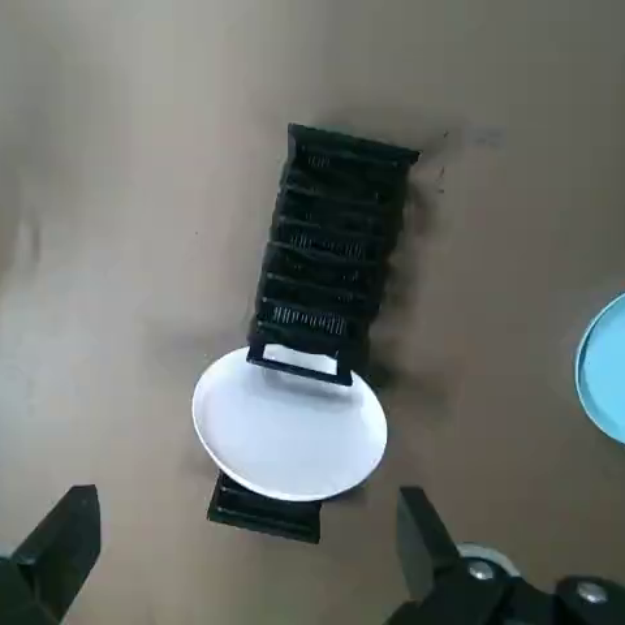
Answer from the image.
Query: Does the rack near [336, 249] appear on the left or right relative to the tool tip?
Result: Right
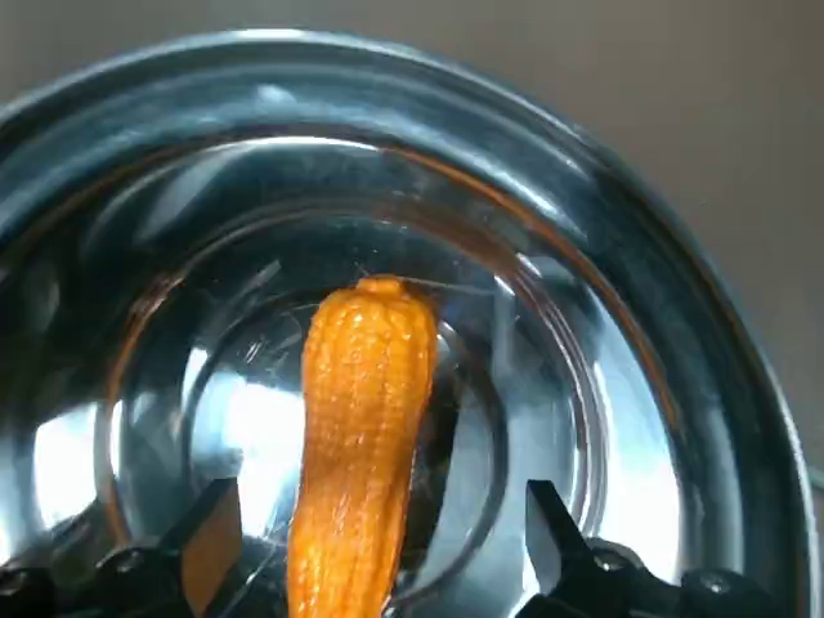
Query: Does the corn appear on the left or right relative to the tool tip?
Result: Left
